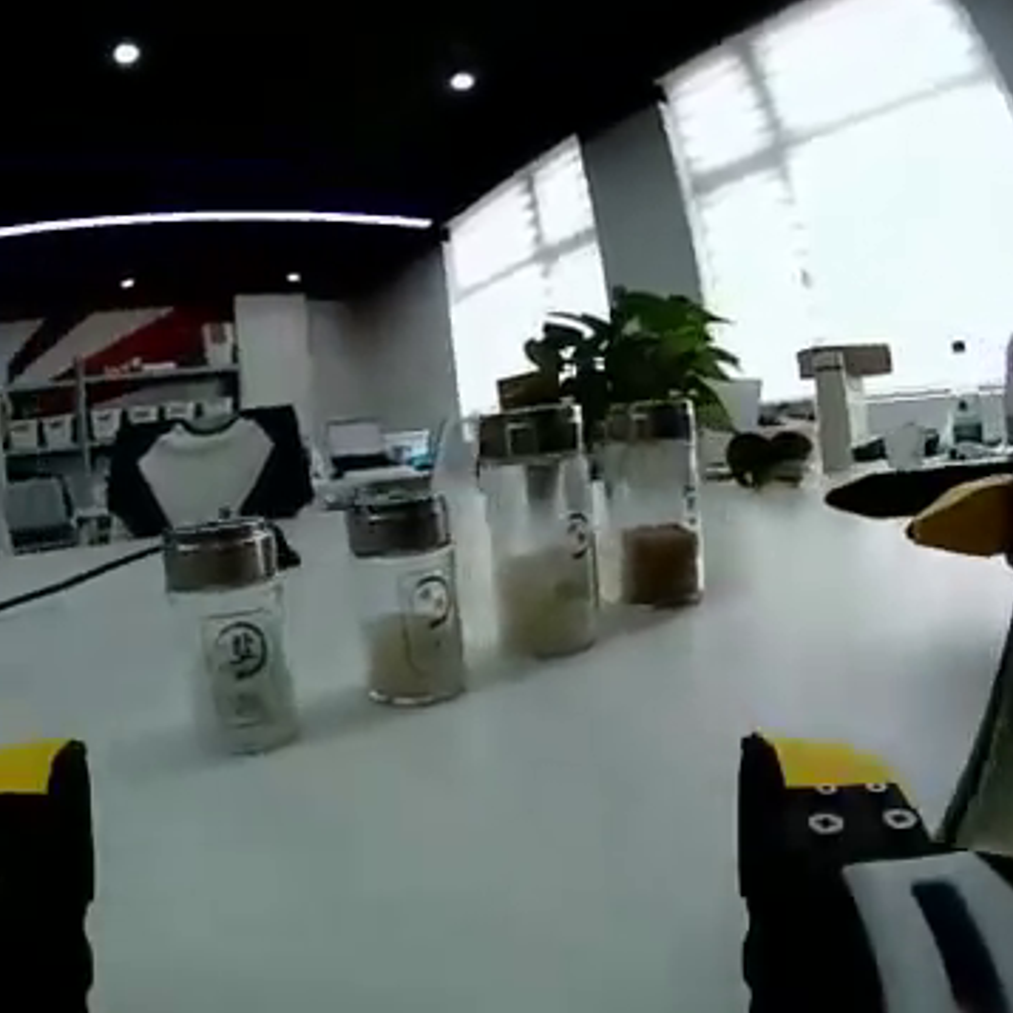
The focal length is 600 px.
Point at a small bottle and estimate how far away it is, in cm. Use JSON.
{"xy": [529, 446], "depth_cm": 28.3}
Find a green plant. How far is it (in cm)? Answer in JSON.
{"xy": [656, 347], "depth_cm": 91.1}
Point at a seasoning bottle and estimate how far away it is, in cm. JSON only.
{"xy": [219, 560], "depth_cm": 20.5}
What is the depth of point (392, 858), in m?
0.139
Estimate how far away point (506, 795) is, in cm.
16.7
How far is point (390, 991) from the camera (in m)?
0.089
